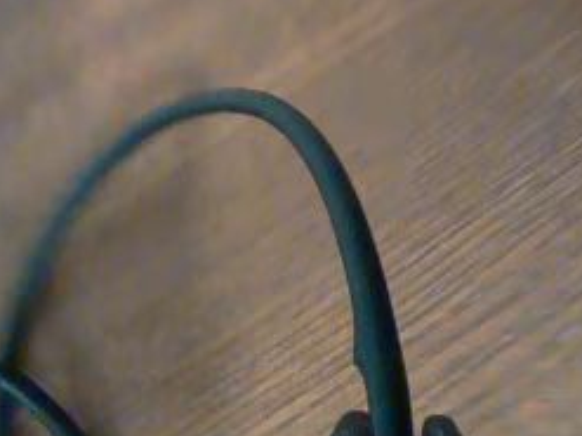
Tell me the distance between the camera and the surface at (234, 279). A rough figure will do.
221 millimeters

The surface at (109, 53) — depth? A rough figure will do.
252 millimeters

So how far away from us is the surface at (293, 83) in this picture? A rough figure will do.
233 millimeters

